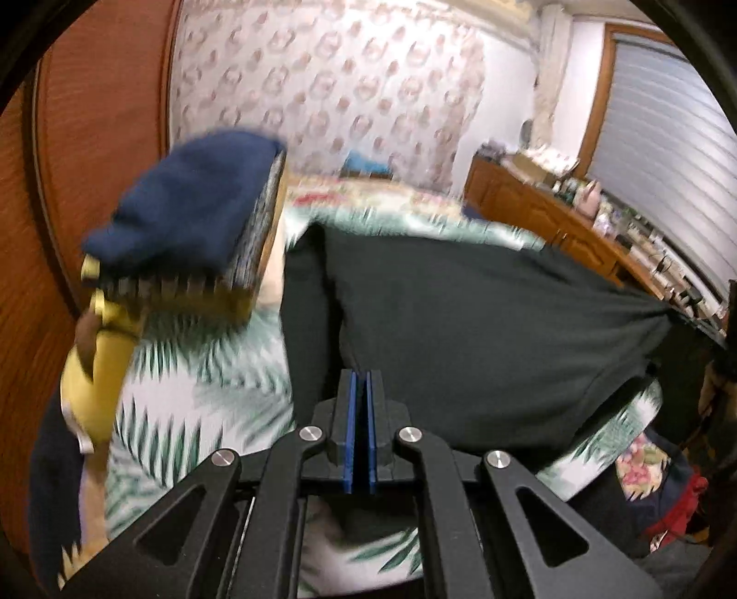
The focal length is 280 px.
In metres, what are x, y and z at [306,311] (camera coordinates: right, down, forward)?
(-0.050, 0.001, 0.258)

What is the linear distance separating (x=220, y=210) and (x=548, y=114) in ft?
8.32

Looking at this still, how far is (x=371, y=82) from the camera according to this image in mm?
1569

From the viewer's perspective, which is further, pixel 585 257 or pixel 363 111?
pixel 363 111

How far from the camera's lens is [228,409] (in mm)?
182

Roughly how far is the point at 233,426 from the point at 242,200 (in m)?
0.18

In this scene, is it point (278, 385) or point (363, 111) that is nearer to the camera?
point (278, 385)

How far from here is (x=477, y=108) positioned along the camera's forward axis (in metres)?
1.76

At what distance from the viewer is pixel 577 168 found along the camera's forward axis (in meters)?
1.43

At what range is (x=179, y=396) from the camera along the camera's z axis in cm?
17.9

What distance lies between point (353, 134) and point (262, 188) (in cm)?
195.1

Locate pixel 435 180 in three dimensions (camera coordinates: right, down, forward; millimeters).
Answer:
(610, -1070, 2125)

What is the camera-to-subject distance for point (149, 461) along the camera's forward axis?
13.4cm

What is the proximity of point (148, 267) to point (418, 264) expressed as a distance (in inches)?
11.05

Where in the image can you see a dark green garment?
[461, 323]

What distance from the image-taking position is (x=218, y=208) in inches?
8.25

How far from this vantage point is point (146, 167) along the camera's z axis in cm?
75.8

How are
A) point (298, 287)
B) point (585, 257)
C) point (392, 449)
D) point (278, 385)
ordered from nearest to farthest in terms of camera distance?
point (392, 449), point (278, 385), point (298, 287), point (585, 257)
